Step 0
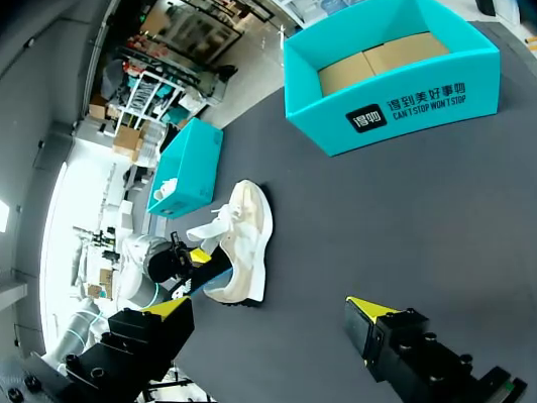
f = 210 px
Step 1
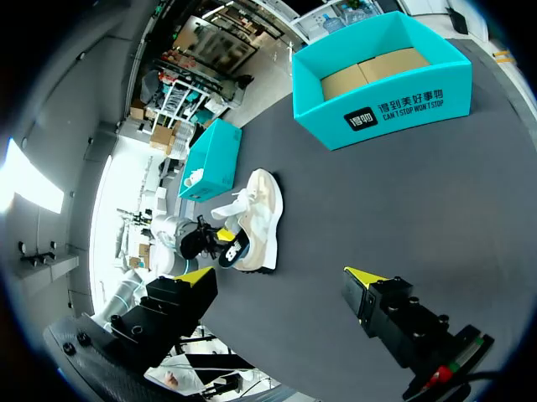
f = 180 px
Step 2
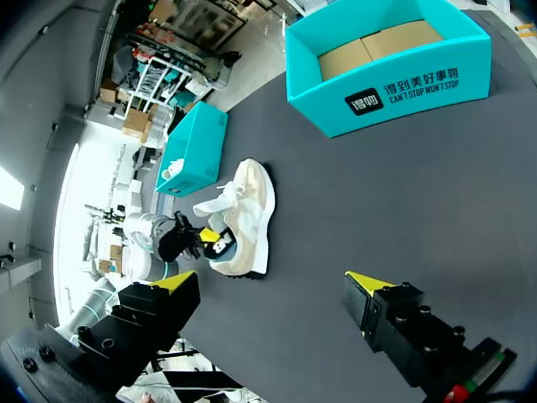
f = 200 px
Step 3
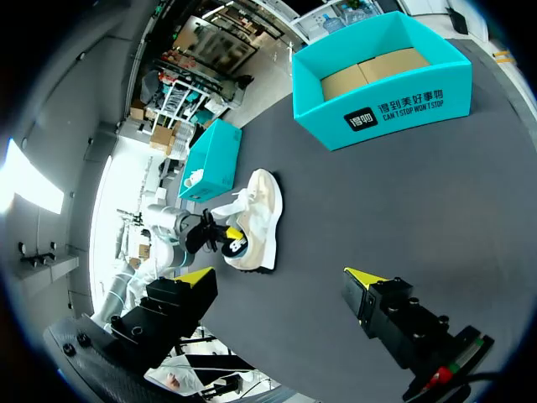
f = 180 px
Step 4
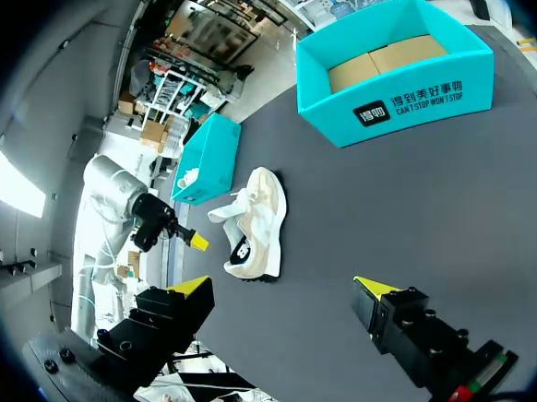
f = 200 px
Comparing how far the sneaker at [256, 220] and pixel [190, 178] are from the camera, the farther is pixel [190, 178].
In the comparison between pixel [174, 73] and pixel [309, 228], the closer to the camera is pixel [309, 228].
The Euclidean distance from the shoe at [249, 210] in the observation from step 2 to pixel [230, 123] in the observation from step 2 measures 0.4 m.
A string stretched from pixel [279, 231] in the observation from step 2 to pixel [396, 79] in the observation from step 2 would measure 0.4 m.
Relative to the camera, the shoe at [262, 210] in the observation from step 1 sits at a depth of 0.4 m.
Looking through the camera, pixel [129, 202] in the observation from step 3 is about 3.4 m away.
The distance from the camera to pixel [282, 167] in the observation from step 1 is 0.5 m.
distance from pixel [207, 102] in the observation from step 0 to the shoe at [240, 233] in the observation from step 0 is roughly 3.3 m
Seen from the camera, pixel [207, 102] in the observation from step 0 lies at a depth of 3.1 m.
